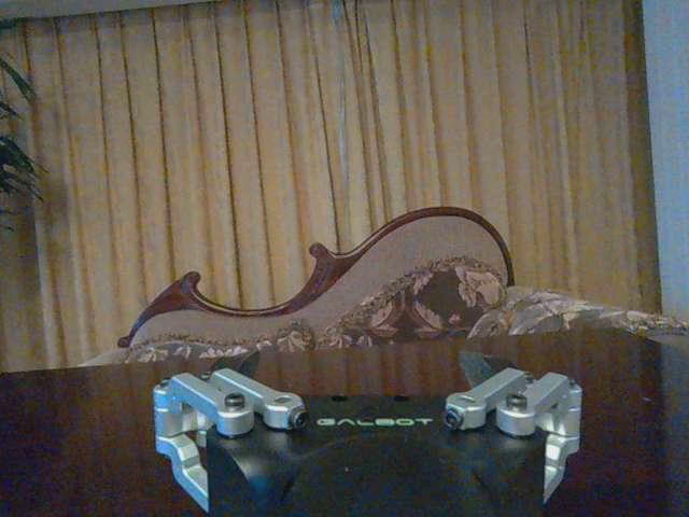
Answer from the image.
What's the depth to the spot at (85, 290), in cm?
~235.0 centimetres
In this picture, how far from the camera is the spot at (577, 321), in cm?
~107.2 centimetres
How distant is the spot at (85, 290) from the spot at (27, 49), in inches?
~54.0 inches
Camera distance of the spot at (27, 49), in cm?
~231.5 centimetres
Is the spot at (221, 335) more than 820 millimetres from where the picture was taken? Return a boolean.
True
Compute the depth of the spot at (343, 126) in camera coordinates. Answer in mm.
~2276 millimetres
